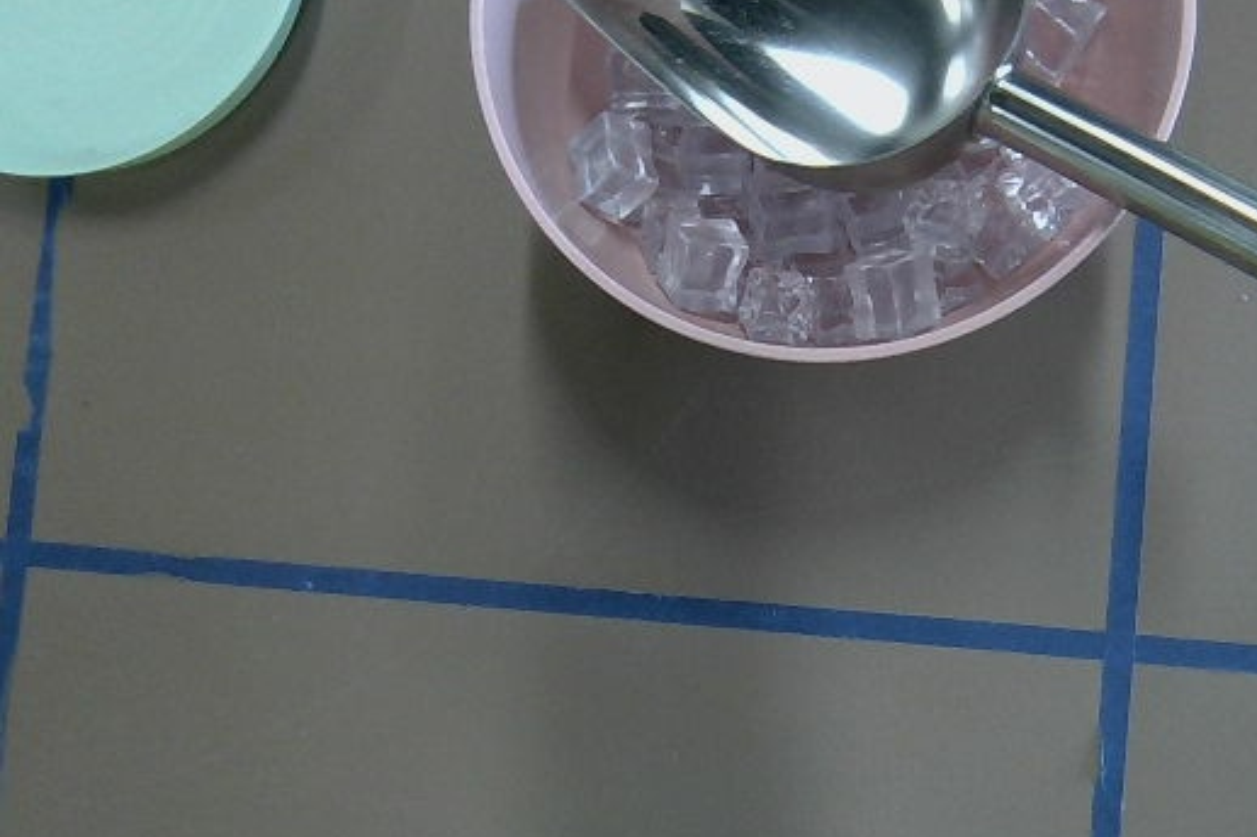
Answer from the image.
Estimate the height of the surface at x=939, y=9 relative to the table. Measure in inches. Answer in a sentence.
Its height is 4.1 inches.
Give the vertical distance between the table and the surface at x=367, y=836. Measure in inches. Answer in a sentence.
Its height is 0.0 inches.
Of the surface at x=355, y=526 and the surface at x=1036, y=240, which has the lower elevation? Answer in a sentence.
The surface at x=355, y=526 is lower.
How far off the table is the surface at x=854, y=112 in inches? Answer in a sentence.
It's 3.9 inches up.
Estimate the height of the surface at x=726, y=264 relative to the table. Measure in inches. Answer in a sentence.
It's 2.0 inches up.
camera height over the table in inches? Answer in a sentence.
The camera is at 15.7 inches.
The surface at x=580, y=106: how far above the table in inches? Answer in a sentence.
It's 1.9 inches up.
